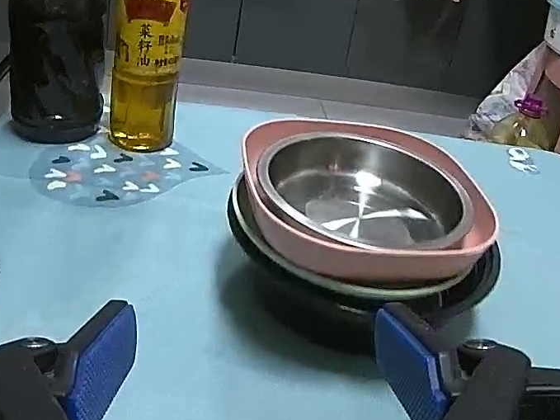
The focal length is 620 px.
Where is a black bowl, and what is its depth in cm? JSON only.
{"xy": [467, 283], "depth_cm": 32.9}
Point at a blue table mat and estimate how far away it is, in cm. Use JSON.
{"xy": [104, 279], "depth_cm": 36.0}
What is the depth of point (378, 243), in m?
0.33
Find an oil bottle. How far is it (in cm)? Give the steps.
Position in the image: (149, 23)
Opposite edges: (115, 9), (187, 17)
Size in pixels = √((187 − 115)² + (17 − 9)²) = 72 px
Real size ≈ 5.5 cm
Distance = focal length × real size ÷ size in pixels = 620 × 5.5 ÷ 72 = 47.4 cm
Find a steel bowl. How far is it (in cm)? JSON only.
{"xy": [364, 192], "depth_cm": 37.9}
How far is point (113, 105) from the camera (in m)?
0.49
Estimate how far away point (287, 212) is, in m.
0.30
